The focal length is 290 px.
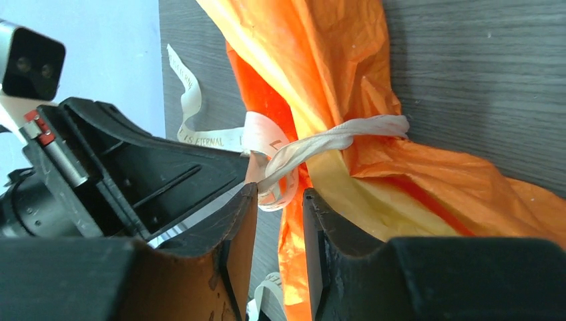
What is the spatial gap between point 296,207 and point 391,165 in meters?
0.075

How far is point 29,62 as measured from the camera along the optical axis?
0.178 meters

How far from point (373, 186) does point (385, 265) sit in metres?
0.096

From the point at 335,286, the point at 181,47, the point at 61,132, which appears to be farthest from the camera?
the point at 181,47

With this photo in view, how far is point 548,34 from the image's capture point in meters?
0.116

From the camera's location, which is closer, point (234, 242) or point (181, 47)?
point (234, 242)

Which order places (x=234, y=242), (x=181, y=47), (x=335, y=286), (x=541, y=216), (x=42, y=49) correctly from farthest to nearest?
(x=181, y=47) → (x=42, y=49) → (x=541, y=216) → (x=234, y=242) → (x=335, y=286)

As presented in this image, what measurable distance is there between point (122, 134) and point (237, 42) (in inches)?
3.87

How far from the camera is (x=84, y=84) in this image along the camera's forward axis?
44.2 centimetres

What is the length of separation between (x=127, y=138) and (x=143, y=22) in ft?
1.245

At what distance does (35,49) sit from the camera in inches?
7.08

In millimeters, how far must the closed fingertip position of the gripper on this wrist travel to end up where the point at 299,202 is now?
40

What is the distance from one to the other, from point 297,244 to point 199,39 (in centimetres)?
26.4

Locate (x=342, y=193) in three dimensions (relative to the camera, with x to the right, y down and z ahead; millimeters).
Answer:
(27, 15, 137)

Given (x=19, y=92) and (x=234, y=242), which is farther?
(x=19, y=92)

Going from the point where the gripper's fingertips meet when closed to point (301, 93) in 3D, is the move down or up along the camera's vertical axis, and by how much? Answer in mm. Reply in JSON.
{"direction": "up", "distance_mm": 47}

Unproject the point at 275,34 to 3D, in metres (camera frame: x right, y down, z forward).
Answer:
(-0.004, -0.056, 0.126)

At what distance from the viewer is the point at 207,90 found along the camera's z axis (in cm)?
33.9

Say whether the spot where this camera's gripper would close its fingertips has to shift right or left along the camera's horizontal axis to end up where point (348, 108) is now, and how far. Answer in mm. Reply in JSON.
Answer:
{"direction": "right", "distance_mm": 32}

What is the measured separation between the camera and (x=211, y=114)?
0.342 metres

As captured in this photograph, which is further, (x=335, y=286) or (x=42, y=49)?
(x=42, y=49)

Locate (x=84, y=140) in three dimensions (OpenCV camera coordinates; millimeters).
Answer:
(-121, -13, 172)

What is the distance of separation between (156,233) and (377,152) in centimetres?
14.1

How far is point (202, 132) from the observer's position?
1.200 feet

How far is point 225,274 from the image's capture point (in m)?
0.070

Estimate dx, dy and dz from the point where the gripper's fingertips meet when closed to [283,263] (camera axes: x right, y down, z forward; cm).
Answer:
(0.2, 5.5, 5.3)

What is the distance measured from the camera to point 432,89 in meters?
0.152
